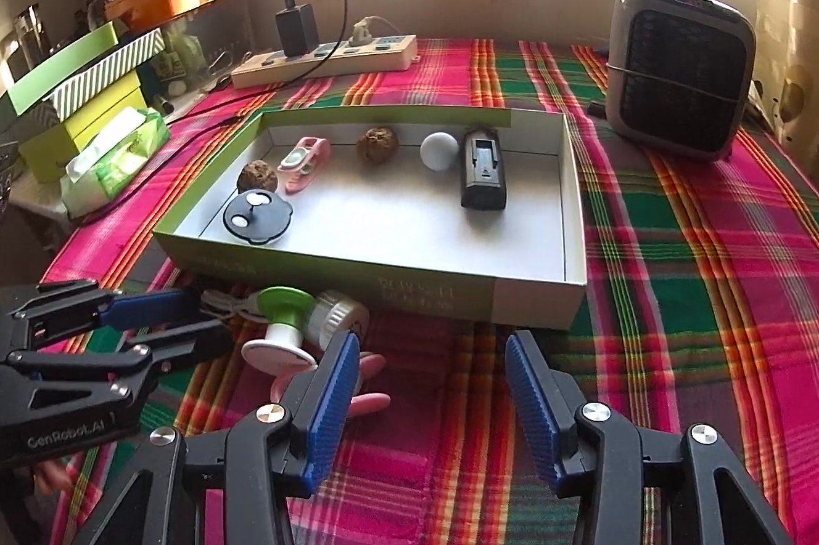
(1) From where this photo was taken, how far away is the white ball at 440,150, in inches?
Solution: 9.4 in.
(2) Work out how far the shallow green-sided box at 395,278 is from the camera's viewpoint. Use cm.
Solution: 15.8 cm.
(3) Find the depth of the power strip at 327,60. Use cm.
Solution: 40.8 cm.
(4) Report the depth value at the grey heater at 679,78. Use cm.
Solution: 20.9 cm.
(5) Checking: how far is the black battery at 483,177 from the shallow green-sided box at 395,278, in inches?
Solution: 3.5 in.
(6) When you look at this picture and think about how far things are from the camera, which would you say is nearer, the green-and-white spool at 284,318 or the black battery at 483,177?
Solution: The green-and-white spool.
